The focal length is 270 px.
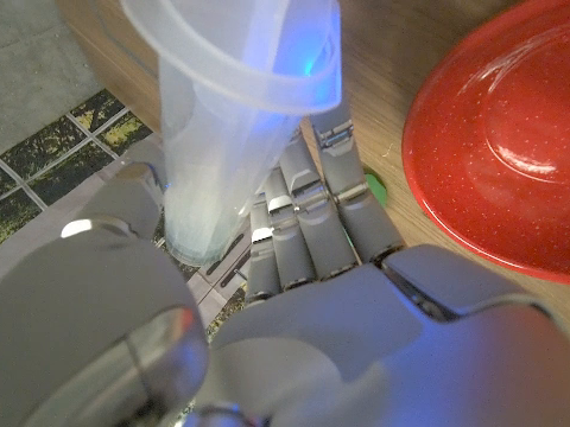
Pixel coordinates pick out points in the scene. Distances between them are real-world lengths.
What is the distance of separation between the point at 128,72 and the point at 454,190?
0.693 m

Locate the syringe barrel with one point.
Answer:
[228, 131]

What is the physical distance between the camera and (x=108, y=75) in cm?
72.9

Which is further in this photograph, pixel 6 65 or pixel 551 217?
pixel 6 65

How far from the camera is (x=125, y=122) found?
805 mm

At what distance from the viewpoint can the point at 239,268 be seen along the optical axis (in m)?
0.640

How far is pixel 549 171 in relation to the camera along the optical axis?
0.594ft

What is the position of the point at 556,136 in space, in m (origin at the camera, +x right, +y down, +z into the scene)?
(0.175, -0.045, 0.168)

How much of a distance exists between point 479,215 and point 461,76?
0.335ft

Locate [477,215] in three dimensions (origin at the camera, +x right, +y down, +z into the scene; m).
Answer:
(0.151, 0.001, 0.204)

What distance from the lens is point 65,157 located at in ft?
2.426

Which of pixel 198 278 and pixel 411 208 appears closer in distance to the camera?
pixel 411 208

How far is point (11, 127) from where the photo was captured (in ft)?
2.388

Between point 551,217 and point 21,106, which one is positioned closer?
point 551,217

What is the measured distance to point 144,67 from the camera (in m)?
0.541

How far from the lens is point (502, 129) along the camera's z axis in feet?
0.610

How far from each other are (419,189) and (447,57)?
8.8 cm

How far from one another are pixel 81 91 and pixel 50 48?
118 millimetres
